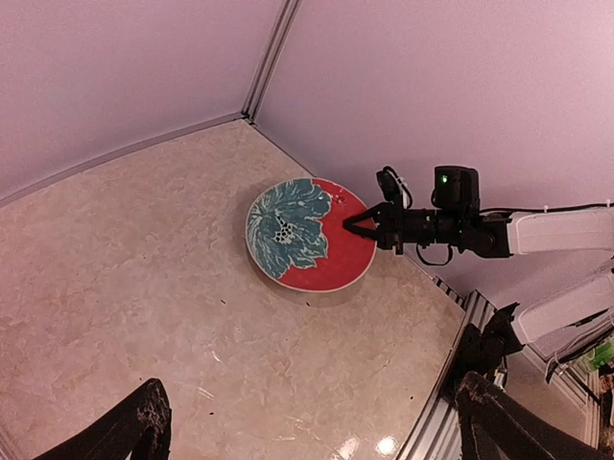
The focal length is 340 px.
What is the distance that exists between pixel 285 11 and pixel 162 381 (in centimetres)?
76.9

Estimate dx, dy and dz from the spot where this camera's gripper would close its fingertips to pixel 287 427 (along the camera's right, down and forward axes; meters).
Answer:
(-0.028, 0.204, 0.293)

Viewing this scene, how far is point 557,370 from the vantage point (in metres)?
0.644

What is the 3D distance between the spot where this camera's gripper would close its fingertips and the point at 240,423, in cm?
34.5

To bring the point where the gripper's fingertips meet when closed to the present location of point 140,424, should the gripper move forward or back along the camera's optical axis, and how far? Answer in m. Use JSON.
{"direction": "back", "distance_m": 0.019}

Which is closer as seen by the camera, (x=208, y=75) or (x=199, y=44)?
(x=199, y=44)

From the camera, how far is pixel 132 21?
0.425 metres

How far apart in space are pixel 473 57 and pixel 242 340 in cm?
62.1

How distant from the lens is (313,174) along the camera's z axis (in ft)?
2.603

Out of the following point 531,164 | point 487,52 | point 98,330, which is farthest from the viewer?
point 531,164

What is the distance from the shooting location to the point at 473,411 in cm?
8.2

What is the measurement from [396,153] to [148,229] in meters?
0.516

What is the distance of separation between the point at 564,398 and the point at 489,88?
744 mm

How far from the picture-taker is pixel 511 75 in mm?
493

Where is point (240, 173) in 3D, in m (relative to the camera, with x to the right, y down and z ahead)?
(-0.138, -0.116, 0.676)

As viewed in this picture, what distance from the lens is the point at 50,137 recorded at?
1.455 feet

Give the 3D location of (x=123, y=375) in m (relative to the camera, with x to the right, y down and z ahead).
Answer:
(-0.228, 0.178, 0.349)

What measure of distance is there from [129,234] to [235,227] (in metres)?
0.182

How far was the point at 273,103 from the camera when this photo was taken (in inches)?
32.82

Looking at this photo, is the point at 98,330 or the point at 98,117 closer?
the point at 98,330

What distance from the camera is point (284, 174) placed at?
28.60 inches

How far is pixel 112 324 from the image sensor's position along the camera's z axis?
38.4 centimetres

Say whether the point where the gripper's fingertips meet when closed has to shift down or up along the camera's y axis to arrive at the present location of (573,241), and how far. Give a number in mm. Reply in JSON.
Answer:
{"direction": "up", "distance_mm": 37}

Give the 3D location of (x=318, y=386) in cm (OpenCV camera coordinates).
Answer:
(1.4, 22.0, 44.3)

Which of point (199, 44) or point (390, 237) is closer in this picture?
point (390, 237)

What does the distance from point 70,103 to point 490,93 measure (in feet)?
2.424

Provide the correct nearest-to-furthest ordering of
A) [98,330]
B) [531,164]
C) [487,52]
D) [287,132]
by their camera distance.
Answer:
1. [98,330]
2. [487,52]
3. [531,164]
4. [287,132]
